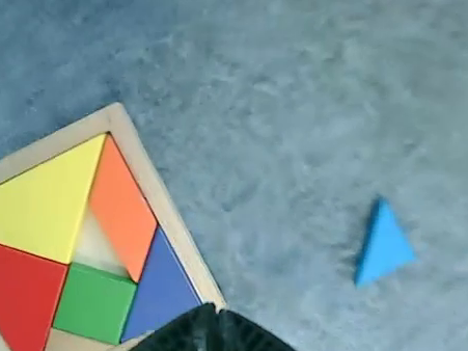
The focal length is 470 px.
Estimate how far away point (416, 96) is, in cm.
23.7
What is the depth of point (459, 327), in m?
0.265
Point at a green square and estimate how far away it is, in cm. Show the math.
Position in the image: (93, 303)
Opposite edges: (62, 294), (127, 313)
Size in the image = sqrt((127 - 62)^2 + (313 - 294)^2) = 68 px
Actual size ≈ 3.4 cm
Depth = focal length * actual size / size in the image = 470 * 3.4 / 68 = 23.5 cm
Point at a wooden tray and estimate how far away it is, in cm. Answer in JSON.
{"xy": [167, 214], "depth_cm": 23.6}
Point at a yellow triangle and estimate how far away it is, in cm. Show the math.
Position in the image: (34, 204)
Opposite edges: (17, 175), (61, 261)
Size in the image = sqrt((61 - 17)^2 + (261 - 175)^2) = 97 px
Actual size ≈ 4.7 cm
Depth = focal length * actual size / size in the image = 470 * 4.7 / 97 = 22.8 cm
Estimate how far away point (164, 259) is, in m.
0.240
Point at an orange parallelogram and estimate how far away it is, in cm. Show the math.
Position in the image: (121, 210)
Opposite edges: (98, 220), (144, 196)
Size in the image = sqrt((144 - 98)^2 + (220 - 196)^2) = 52 px
Actual size ≈ 2.6 cm
Depth = focal length * actual size / size in the image = 470 * 2.6 / 52 = 23.5 cm
